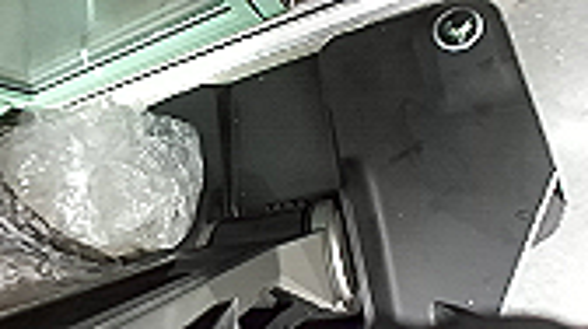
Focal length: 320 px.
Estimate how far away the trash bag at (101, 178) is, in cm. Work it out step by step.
Real size: about 15.8 cm
Endpoints: (101, 103), (101, 250)
Apparent size = 250 - 103 = 147 px
Depth = focal length * real size / apparent size = 320 * 15.8 / 147 = 34.4 cm
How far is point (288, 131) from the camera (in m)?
0.484
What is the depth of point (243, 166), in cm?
50.8
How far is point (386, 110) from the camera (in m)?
0.402
